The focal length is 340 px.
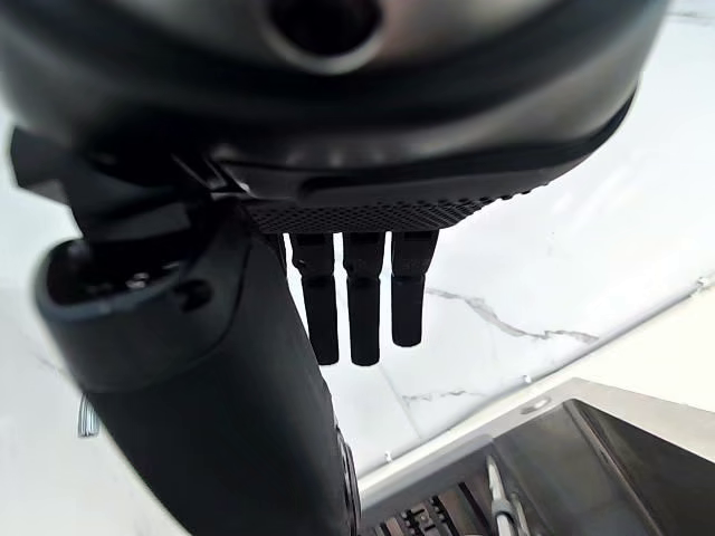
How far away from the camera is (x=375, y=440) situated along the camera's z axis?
0.49 m

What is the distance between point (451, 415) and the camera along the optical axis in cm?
45.1

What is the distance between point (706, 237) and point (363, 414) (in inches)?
18.48

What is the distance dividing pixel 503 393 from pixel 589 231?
0.23 m

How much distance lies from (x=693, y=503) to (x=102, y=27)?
1.021 feet

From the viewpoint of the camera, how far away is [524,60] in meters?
0.04

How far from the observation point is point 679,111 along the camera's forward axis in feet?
1.27

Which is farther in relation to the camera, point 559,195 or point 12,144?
point 559,195

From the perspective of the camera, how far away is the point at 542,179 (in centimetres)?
6.3

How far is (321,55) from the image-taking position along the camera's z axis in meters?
0.04

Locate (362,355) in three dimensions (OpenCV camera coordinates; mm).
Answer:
(3, 38, 176)

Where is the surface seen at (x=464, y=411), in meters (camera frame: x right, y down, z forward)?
(0.142, 0.170, 0.446)

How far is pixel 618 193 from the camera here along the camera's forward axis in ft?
1.32

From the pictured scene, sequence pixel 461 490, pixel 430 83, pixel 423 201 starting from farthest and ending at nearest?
pixel 461 490 → pixel 423 201 → pixel 430 83

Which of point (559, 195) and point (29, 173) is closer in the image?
point (29, 173)

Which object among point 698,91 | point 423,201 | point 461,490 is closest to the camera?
point 423,201

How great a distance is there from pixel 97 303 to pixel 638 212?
0.51m

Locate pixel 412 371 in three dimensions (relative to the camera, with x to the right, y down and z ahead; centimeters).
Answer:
(7.9, 12.5, 47.7)

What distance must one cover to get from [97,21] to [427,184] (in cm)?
4.8

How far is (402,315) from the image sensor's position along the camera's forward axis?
16.4 cm

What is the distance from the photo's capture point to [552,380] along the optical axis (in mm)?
398

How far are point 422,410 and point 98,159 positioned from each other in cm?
48.0

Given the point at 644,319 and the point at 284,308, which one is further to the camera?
the point at 644,319
